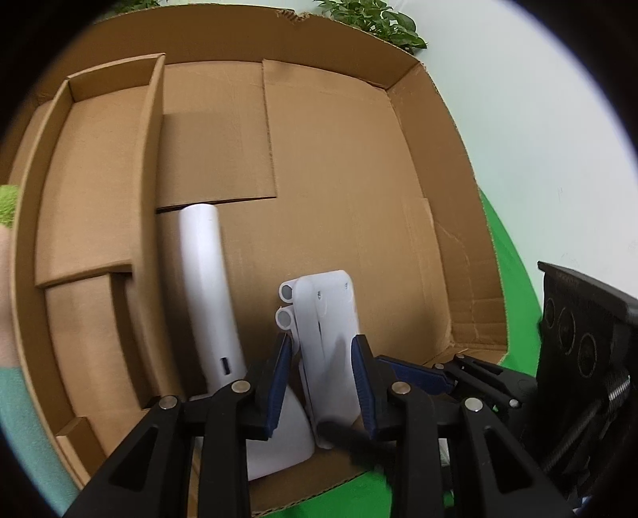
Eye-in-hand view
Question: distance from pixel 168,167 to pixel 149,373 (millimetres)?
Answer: About 138 millimetres.

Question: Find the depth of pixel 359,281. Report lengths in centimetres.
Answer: 19.6 centimetres.

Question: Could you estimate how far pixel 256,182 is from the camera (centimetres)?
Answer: I'd estimate 16.8 centimetres.

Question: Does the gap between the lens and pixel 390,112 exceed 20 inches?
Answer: No.

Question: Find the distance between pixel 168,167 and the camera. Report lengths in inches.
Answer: About 5.5 inches.

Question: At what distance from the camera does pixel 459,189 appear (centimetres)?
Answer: Close to 21.2 centimetres.

